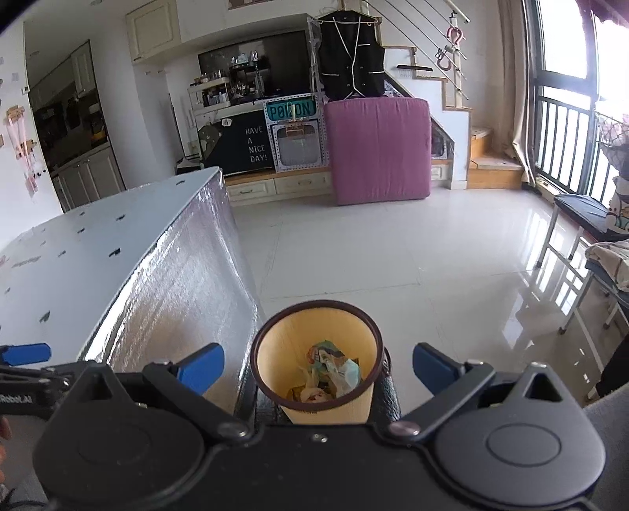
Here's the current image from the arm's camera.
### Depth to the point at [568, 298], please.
It's about 111.4 centimeters away.

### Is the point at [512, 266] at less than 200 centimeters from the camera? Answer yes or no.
yes

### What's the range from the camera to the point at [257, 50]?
Looks like 187.4 centimeters.

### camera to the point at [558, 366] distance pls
85.5 centimeters, roughly.

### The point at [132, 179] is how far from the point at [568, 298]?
Just about 327.0 centimeters.

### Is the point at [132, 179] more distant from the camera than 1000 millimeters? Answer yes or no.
yes

